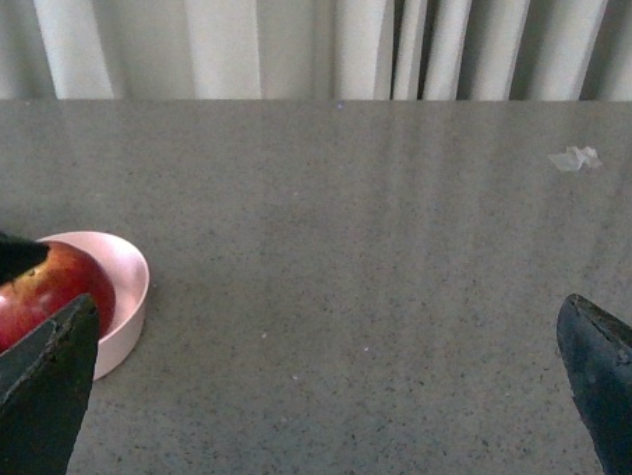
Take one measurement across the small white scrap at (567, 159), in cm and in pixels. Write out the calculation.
True span ~ 5.1 cm
Edges: (550, 159), (599, 159)
Span in pixels = 599 - 550 = 49 px
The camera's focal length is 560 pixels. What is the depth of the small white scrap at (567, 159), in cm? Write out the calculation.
Depth = focal length * true span / span in pixels = 560 * 5.1 / 49 = 58.3 cm
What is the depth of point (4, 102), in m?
0.712
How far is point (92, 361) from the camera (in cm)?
9.7
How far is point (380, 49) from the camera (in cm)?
65.8
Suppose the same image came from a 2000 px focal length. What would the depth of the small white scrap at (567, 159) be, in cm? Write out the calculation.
Depth = focal length * true span / span in pixels = 2000 * 5.1 / 49 = 208.2 cm
